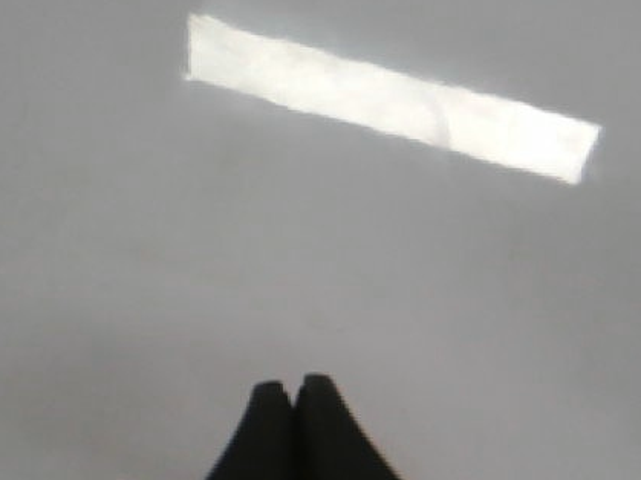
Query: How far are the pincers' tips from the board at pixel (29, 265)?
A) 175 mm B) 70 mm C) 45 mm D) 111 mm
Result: D
